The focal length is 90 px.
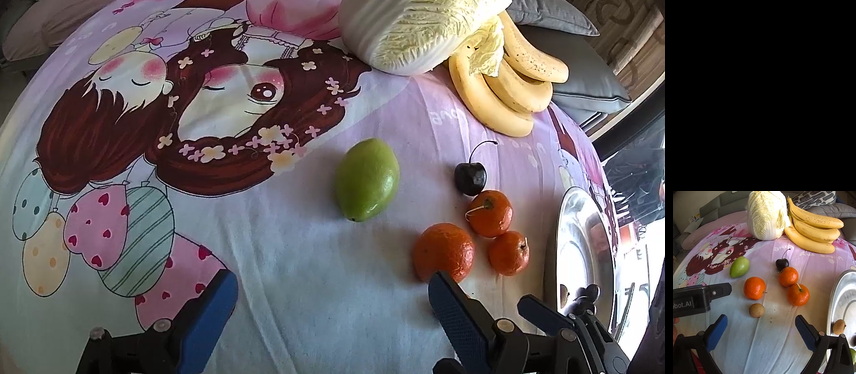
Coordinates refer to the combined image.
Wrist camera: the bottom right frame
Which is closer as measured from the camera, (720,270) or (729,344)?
(729,344)

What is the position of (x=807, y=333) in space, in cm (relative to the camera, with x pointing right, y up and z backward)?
(4.6, -5.2, -7.0)

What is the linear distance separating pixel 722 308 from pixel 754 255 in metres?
0.149

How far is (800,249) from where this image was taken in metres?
0.210

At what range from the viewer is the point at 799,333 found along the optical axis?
0.360ft

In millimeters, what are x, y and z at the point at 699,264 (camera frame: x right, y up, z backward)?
(-245, 76, -255)

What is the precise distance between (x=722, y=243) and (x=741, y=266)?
7.80 inches

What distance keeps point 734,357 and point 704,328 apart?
0.289 feet

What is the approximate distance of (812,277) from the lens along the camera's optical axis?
15.9cm

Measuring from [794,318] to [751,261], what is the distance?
0.510 ft

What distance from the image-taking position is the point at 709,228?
66.6 centimetres

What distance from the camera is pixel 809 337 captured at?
0.066m

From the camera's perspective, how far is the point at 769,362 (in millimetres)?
89

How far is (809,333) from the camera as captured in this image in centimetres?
6.6

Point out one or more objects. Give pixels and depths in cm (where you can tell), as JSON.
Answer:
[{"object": "dark cherry", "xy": [782, 264], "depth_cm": 16.6}, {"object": "small brown longan", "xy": [756, 310], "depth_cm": 12.4}, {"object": "steel plate", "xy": [843, 292]}, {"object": "printed cloth", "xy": [773, 346], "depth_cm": 10.5}, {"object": "green fruit", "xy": [739, 267], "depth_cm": 17.1}]

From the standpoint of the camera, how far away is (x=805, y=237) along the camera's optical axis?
0.192 meters

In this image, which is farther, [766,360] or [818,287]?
[818,287]

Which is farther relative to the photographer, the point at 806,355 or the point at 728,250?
the point at 728,250
